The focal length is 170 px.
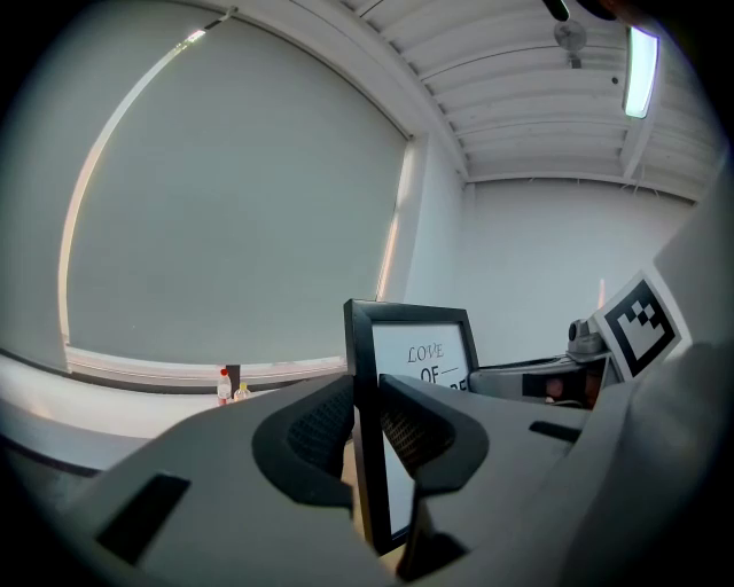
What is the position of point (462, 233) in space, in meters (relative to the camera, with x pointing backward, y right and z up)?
(-2.202, 1.308, 0.832)

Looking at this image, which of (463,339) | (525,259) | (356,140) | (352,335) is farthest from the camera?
(525,259)

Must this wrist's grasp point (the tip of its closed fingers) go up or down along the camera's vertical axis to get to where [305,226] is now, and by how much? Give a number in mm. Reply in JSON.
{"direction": "up", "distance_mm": 435}

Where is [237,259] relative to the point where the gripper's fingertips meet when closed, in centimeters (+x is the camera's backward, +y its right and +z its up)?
(-59.6, -64.0, 21.0)

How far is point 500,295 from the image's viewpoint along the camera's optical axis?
1.853 meters

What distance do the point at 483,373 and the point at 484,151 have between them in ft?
9.273

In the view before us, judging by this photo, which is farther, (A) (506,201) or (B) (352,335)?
(A) (506,201)

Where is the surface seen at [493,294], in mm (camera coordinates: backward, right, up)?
(-1906, 1554, -23)

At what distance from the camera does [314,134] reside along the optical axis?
2.733 feet

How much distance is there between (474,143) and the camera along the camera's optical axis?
5.238ft

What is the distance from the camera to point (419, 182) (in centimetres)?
136.2

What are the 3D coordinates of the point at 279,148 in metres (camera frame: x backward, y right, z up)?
(-0.718, -0.494, 0.786)

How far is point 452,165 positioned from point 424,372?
2.581 m

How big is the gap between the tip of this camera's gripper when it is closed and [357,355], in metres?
0.020

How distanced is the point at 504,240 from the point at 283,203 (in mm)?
2447

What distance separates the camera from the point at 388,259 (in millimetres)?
1462

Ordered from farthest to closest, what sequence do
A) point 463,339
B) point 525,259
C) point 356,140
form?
point 525,259
point 356,140
point 463,339

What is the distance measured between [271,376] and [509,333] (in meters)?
2.469

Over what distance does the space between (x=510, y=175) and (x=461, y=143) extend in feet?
2.582

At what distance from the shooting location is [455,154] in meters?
1.663

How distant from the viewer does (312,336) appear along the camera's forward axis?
1.071m

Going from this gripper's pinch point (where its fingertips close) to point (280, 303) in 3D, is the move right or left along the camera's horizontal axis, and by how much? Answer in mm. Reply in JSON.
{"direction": "left", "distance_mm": 503}

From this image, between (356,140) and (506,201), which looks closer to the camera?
(356,140)

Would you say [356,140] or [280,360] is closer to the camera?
[280,360]

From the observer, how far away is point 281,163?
2.467 feet

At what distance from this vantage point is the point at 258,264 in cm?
78.3

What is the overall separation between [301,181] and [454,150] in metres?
1.932
